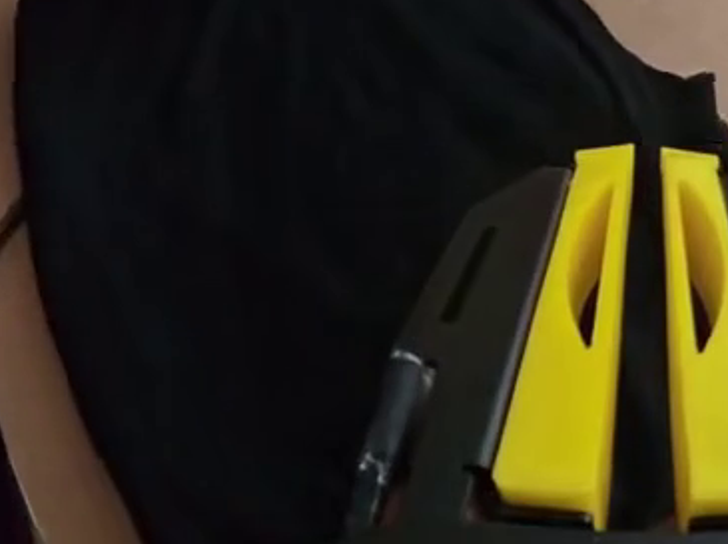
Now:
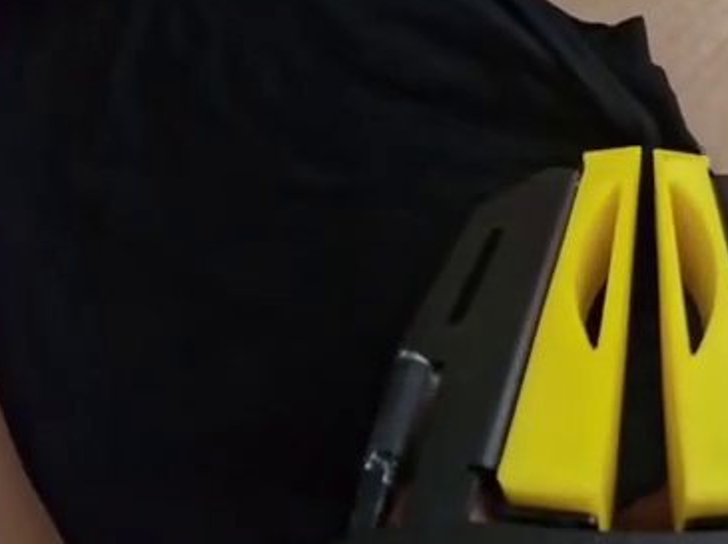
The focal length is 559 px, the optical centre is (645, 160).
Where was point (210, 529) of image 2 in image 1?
[287, 510]
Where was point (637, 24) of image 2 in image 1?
[707, 80]
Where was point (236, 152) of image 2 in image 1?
[324, 165]
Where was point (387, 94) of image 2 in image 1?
[473, 125]
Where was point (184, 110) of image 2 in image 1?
[272, 118]
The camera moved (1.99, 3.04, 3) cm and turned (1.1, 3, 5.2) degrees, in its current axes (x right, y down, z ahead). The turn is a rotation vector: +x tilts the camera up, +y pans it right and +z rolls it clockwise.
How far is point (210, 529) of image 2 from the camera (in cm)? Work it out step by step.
Same point in image 1: (287, 510)
Lens distortion: too large to triangulate
Depth ≈ 16.6 cm
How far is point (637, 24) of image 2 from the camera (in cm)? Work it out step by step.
Same point in image 1: (707, 80)
Lens distortion: small
Without the rotation = (707, 80) rotated by (-1.1, -3, -5.2) degrees = (670, 87)
Parallax in y = 87 - 24 = 63 px
Pixels from centre = 87 - 160 = -73 px
Depth = (focal length · move down - pixels from centre · move ahead) / parallax = (559 · 3.04 - (-73) · 3) / 63 = (1699.36 - (-219)) / 63 = 1918.36 / 63 = 30.5 cm
